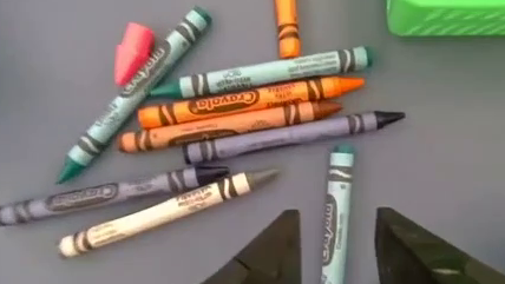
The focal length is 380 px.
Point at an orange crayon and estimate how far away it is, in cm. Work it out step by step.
Pixel: (288, 114)
Edges: (119, 144), (341, 106)
Size in pixels = sqrt((341 - 119)**2 + (144 - 106)**2) = 225 px
Real size ~ 9.0 cm
Depth = focal length * real size / size in pixels = 380 * 9.0 / 225 = 15.2 cm
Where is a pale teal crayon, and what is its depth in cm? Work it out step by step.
Pixel: (170, 48)
Edges: (57, 181), (203, 11)
Size in pixels = sqrt((203 - 57)**2 + (181 - 11)**2) = 224 px
Real size ~ 9.0 cm
Depth = focal length * real size / size in pixels = 380 * 9.0 / 224 = 15.3 cm
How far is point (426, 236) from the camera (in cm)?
8.4
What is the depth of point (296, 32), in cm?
15.9
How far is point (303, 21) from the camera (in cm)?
16.4
